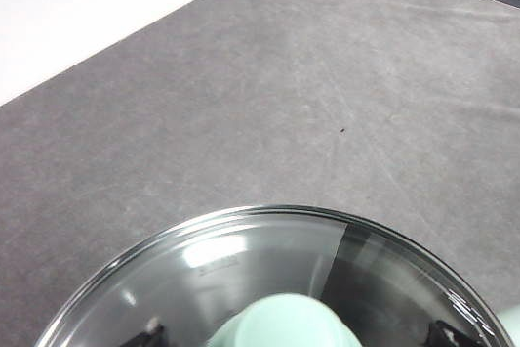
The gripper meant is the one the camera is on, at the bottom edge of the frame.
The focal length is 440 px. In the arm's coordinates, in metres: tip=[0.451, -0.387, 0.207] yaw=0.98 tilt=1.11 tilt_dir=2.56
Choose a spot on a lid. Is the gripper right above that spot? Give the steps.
Lid: at (195, 274)
Where the gripper would land: (302, 336)
Error right in the picture: about -0.041 m
Error up in the picture: about 0.042 m
Picture right, in the arm's axes = (cos(yaw), sin(yaw)) = (cos(0.98), sin(0.98)) = (0.557, 0.830)
Picture up, in the arm's axes = (-sin(yaw), cos(yaw)) = (-0.830, 0.557)
Move = error right * picture right + error up * picture up = -0.041 * (0.557, 0.830) + 0.042 * (-0.830, 0.557) = (-0.058, -0.011) m
Target = tip + move = (0.451, -0.387) + (-0.058, -0.011) = (0.393, -0.398) m
Length of the move = sqrt((-0.058)^2 + (-0.011)^2) = 0.059 m
Lined up (within 0.02 m)? 0.059 >= 0.02, so no
